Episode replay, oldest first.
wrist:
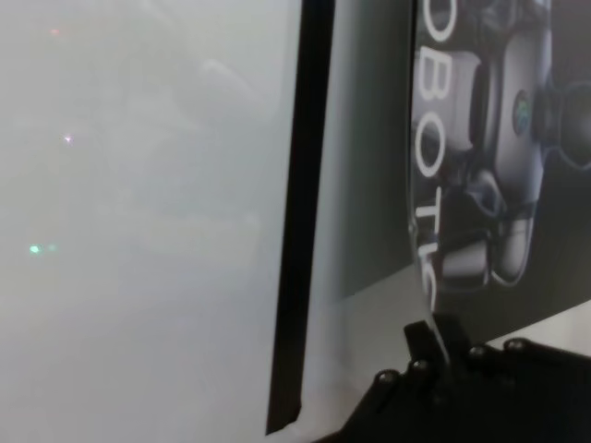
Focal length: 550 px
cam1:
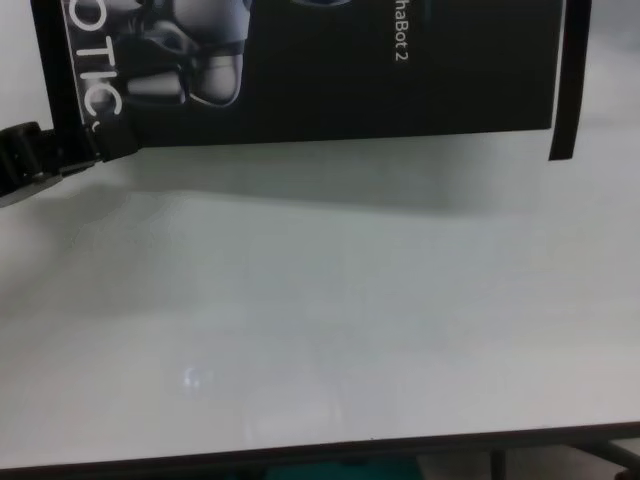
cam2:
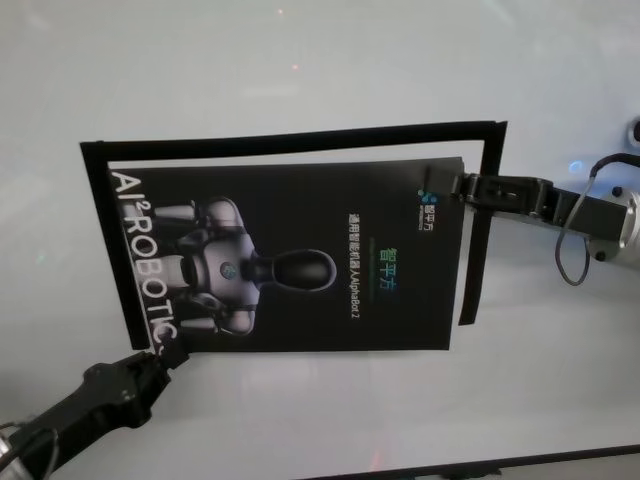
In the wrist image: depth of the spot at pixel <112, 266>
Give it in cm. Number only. 18.4
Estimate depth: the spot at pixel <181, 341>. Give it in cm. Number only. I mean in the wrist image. 20.2
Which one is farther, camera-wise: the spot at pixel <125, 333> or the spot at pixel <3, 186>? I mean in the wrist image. spot at pixel <125, 333>
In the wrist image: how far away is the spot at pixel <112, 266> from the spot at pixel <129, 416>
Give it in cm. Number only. 5.4
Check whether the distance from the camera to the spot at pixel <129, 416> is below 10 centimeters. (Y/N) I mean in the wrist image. N
